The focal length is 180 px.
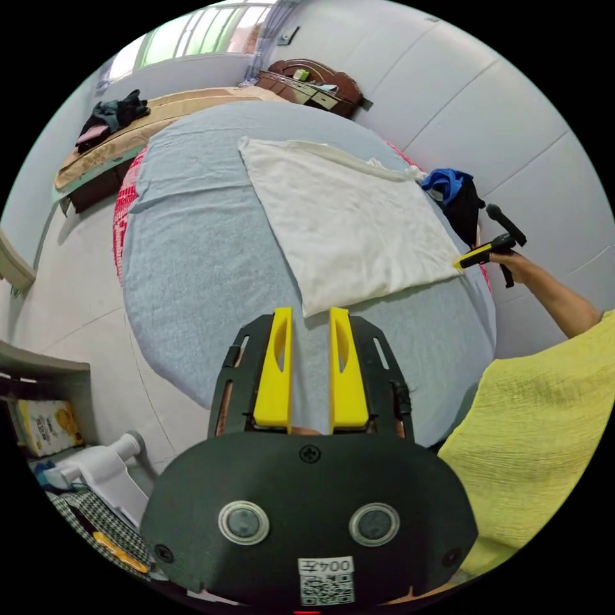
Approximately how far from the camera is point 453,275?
0.431 meters

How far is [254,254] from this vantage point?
0.230 meters

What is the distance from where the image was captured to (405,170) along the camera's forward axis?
0.624 m

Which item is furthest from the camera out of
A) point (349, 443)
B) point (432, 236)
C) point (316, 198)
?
point (432, 236)

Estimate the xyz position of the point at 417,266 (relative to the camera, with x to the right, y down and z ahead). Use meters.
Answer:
(0.233, -0.101, 0.349)

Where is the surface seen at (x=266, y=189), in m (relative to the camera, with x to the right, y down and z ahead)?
(-0.079, -0.213, 0.264)

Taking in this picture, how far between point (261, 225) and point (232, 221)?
0.045 meters

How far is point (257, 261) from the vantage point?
0.229 meters

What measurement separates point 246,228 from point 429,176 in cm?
91.5

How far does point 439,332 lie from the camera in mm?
336

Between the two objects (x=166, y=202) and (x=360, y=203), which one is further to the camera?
(x=360, y=203)

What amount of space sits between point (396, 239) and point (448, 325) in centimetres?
24.1

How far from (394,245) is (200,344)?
1.279 feet

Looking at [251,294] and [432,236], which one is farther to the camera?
[432,236]

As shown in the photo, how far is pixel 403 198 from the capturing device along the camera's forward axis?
1.507 feet

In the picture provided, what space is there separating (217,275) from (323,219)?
192mm

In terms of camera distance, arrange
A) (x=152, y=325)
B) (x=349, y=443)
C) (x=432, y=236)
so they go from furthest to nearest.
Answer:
(x=432, y=236)
(x=152, y=325)
(x=349, y=443)

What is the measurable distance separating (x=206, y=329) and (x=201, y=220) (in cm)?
16.3

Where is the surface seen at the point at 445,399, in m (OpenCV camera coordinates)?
(0.284, 0.184, 0.291)

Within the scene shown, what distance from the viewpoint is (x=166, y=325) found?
0.164m

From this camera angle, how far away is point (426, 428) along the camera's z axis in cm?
25.3

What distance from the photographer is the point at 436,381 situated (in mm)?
292

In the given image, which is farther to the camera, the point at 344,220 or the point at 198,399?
the point at 344,220
